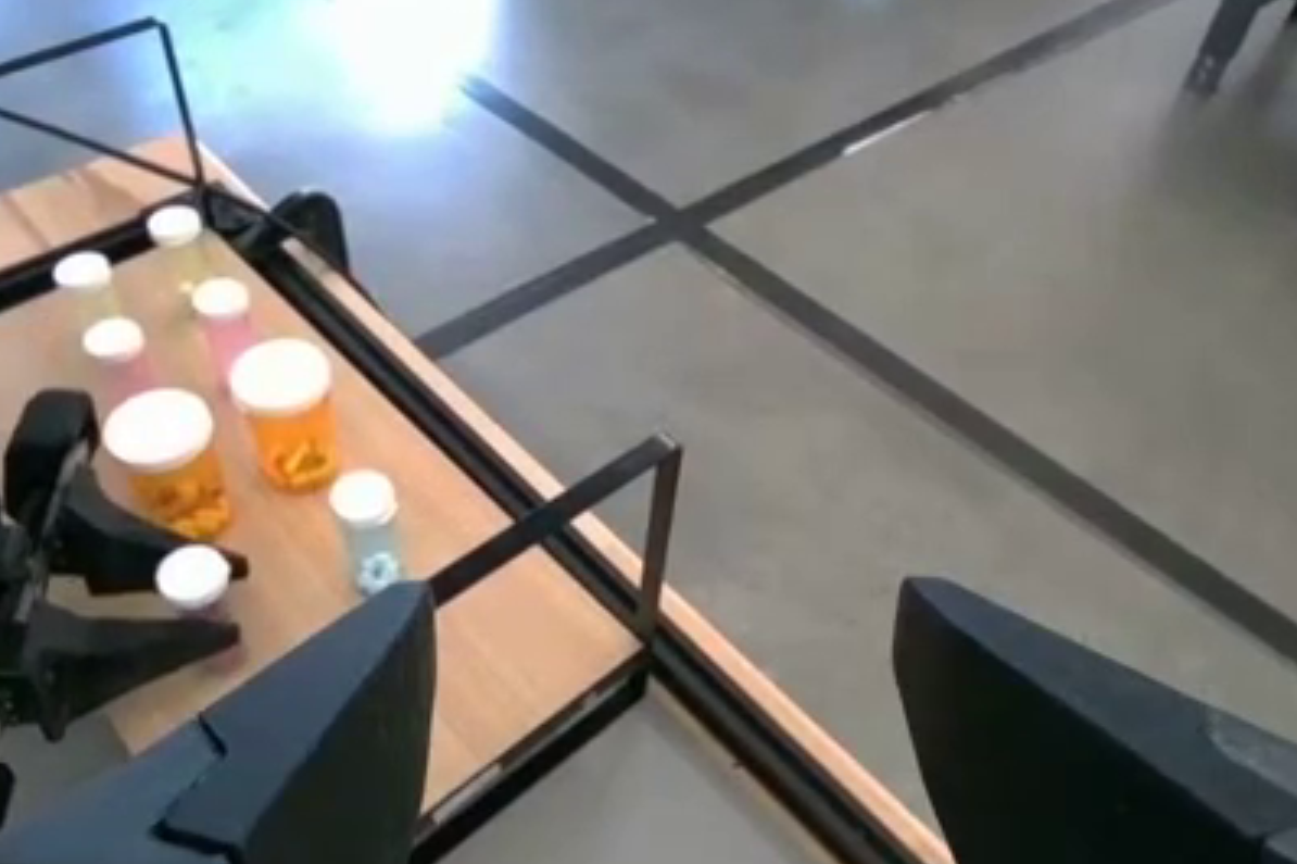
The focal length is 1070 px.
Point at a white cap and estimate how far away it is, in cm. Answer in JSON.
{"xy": [158, 428], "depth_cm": 46.1}
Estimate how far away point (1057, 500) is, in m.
1.70
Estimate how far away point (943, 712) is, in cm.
9.9
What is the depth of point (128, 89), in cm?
240.3
